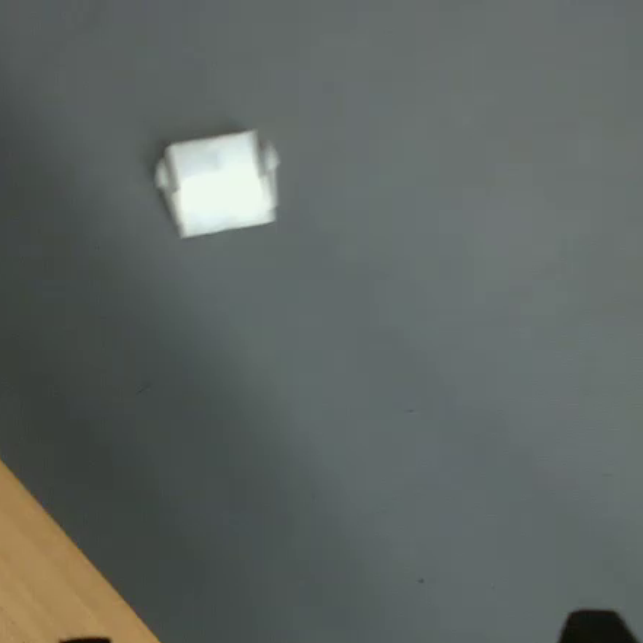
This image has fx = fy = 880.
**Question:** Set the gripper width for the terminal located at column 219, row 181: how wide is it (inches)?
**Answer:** 1.3 inches

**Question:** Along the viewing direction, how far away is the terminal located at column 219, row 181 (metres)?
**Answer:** 0.247 metres

